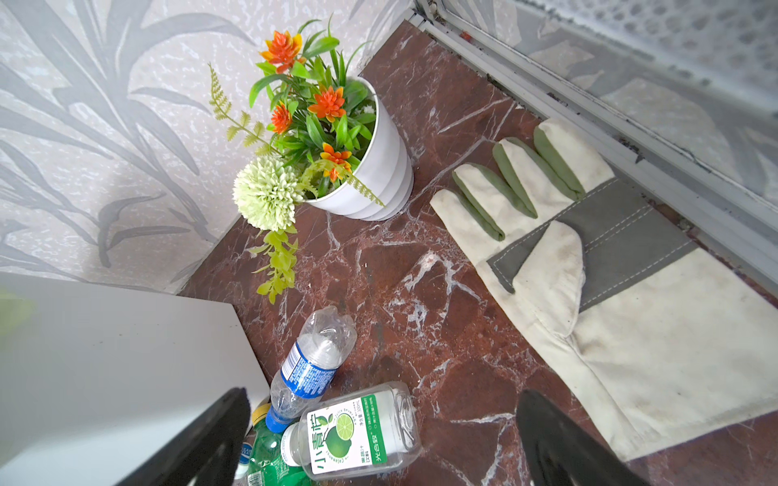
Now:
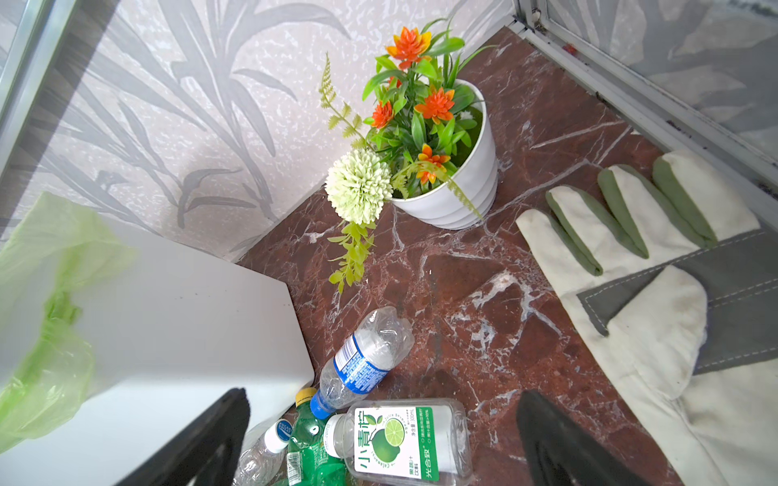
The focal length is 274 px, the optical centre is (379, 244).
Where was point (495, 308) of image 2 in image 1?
[425, 287]
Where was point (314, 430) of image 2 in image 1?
[273, 445]
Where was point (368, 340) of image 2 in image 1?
[310, 344]
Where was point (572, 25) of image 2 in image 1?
[464, 13]
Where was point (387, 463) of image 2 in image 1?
[341, 458]
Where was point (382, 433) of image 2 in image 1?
[334, 430]
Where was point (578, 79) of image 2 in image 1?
[471, 64]
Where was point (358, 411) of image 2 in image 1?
[309, 415]
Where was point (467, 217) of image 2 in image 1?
[385, 206]
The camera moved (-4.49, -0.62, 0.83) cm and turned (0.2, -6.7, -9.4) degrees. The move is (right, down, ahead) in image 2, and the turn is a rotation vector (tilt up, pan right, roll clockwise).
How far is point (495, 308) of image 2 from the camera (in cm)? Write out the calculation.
Match in image 1: (425, 287)
Lens distortion: small
Without the rotation = (425, 287) rotated by (-0.2, 6.7, 9.4) degrees = (451, 299)
Shift in x = 451 − 495 = -44 px
Pixels from centre = 451 − 379 = 72 px
Depth = (focal length × move right − pixels from centre × move ahead) ÷ shift = (274 × (-4.49) − 72 × 0.83) ÷ (-44) = (-1230.26 − 59.76) ÷ (-44) = -1290.02 ÷ (-44) = 29.3 cm
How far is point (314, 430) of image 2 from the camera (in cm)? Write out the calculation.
Match in image 1: (273, 445)
Lens distortion: small, but non-square pixels can throw off triangulation
Depth ≈ 33.8 cm
